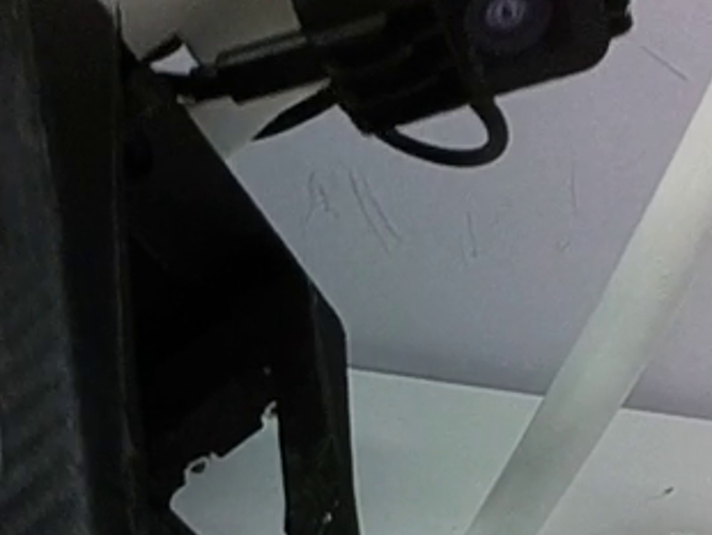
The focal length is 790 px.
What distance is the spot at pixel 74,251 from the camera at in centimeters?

7.0 cm

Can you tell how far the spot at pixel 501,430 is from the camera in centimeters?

52.3 cm

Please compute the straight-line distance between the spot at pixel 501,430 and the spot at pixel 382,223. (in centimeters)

16.1 cm

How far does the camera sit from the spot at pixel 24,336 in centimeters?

6.6 cm

